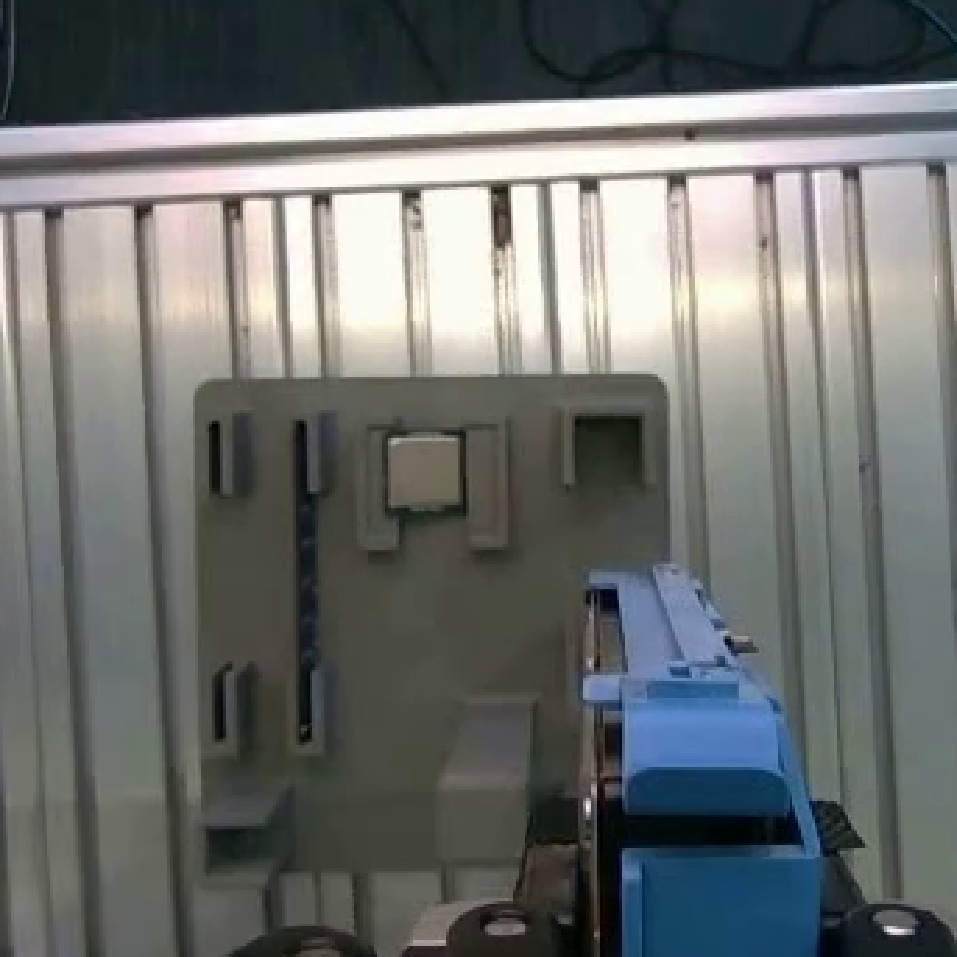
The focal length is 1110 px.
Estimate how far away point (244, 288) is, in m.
0.495
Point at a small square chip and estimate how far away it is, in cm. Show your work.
Pixel: (419, 467)
Endpoints: (425, 433), (425, 511)
Size in the image = 511 − 433 = 78 px
True size ≈ 3.3 cm
Depth = focal length × true size ÷ size in the image = 1110 × 3.3 ÷ 78 = 47.0 cm
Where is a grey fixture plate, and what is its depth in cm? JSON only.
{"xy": [531, 662], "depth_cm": 48.8}
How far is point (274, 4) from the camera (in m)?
1.324
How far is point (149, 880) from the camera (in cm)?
48.7
